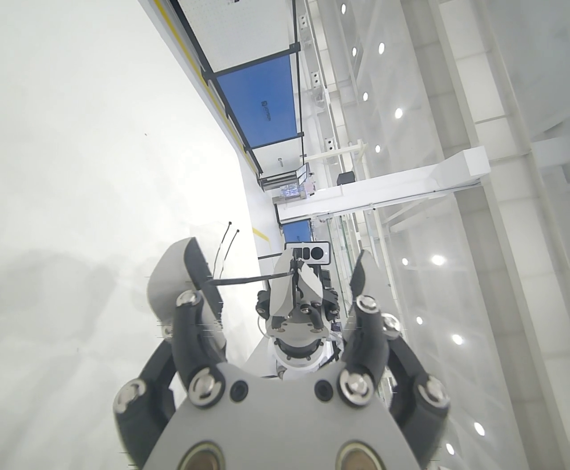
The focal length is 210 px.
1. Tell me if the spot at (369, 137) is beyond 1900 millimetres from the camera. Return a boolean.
True
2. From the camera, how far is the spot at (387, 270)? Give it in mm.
The depth is 4486 millimetres.
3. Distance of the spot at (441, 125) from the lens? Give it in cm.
It's 270.8 centimetres away.
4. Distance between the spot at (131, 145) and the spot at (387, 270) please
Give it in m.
Roughly 4.990 metres in a straight line.
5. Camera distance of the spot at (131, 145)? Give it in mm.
Somewhere near 227 millimetres.
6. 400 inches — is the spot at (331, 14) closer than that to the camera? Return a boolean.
True
